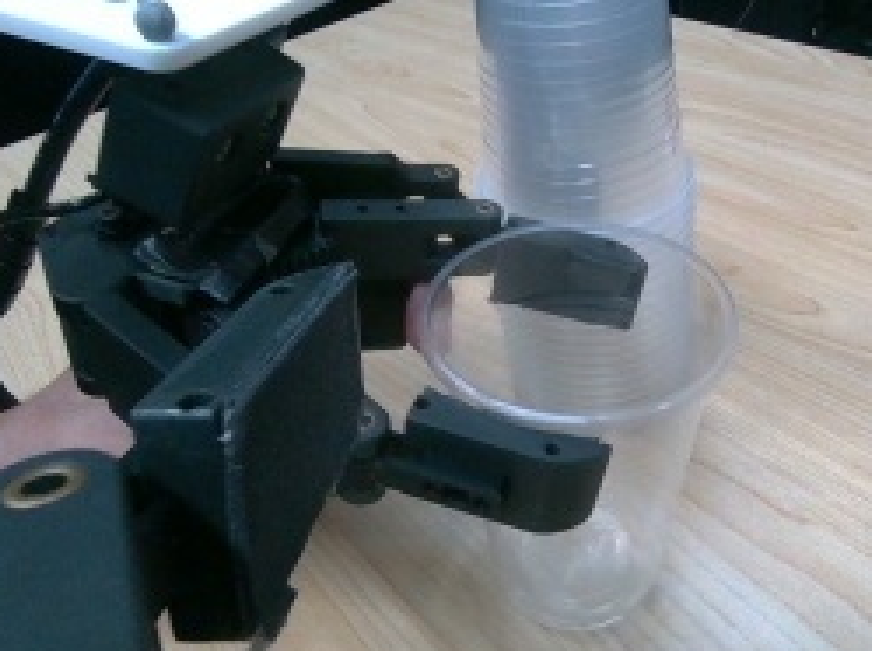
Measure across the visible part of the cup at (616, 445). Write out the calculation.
Actual span ≈ 9.7 cm
Edge pixels: (543, 226), (657, 568)
Span in the image = √((657 − 543)² + (568 − 226)²) = 360 px
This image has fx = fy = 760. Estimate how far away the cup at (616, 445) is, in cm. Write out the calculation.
Distance = focal length × actual span / span in the image = 760 × 9.7 / 360 = 20.5 cm
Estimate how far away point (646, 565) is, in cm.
20.3
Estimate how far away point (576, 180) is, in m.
0.212
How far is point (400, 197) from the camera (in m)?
0.212
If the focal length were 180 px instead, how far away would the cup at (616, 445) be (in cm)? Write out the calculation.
Distance = focal length × actual span / span in the image = 180 × 9.7 / 360 = 4.8 cm
